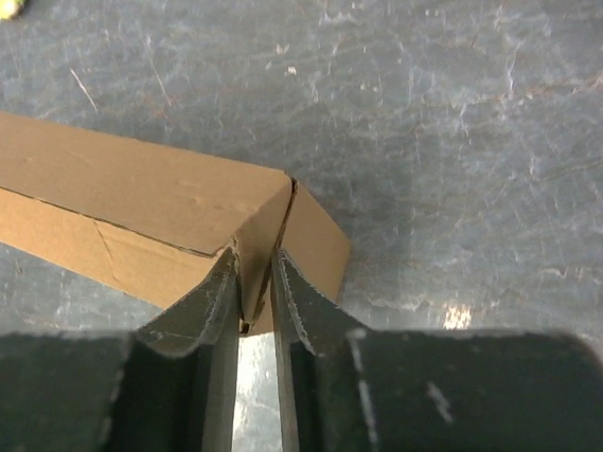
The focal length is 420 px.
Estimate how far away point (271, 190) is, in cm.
15.4
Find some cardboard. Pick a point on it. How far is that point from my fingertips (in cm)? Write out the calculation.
Where the fingertips would meet: pixel (256, 256), depth ≈ 14.9 cm
Cardboard: pixel (138, 216), depth ≈ 14.7 cm
Forward = object depth - fingertip depth = 14.7 - 14.9 = -0.2 cm
Right of the fingertips ≈ -4.2 cm
Down from the fingertips ≈ -1.5 cm
Distance = √(forward² + right² + down²) = √((-0.2)² + (-4.2)² + (-1.5)²) = 4.5 cm
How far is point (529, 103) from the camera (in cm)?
29.5
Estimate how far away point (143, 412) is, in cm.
3.9
